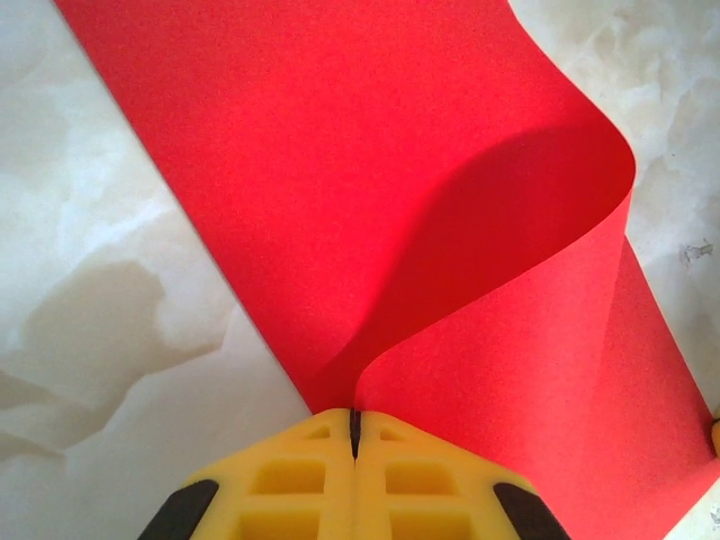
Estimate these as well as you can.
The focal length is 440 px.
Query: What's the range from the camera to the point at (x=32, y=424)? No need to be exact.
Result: 0.08 m.
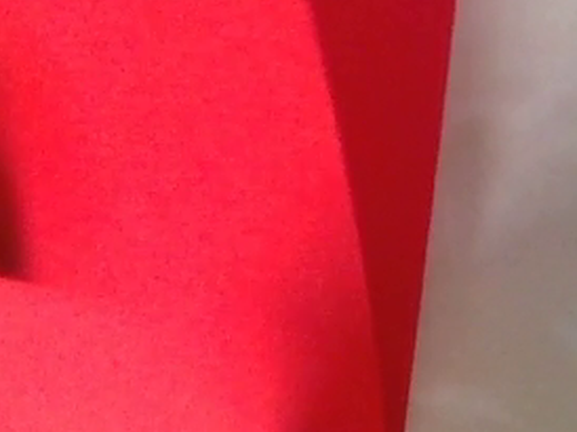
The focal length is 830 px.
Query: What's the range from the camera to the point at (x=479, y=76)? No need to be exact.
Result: 0.07 m.
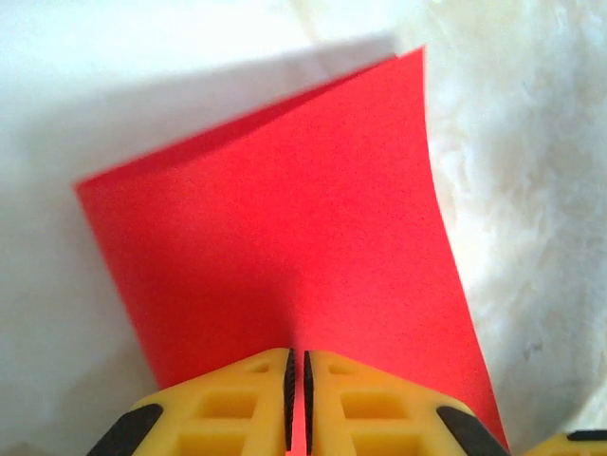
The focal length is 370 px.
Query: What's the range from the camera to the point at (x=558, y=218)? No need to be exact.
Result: 0.16 m.
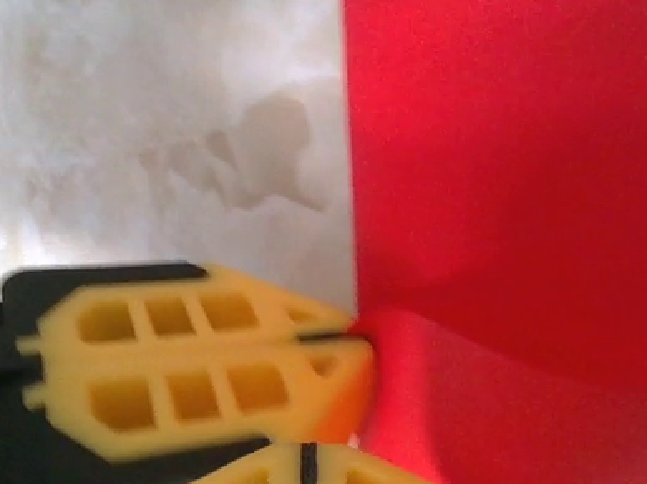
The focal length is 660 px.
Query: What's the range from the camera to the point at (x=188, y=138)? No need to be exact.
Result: 0.18 m.
